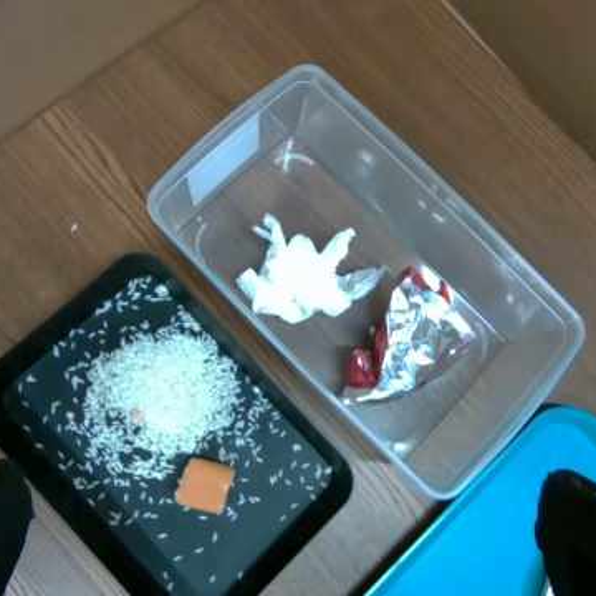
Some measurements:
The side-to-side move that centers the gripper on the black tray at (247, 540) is 1.2 in to the left.
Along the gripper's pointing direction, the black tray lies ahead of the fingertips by 9.6 in.
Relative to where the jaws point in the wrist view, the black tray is 12.1 in down.
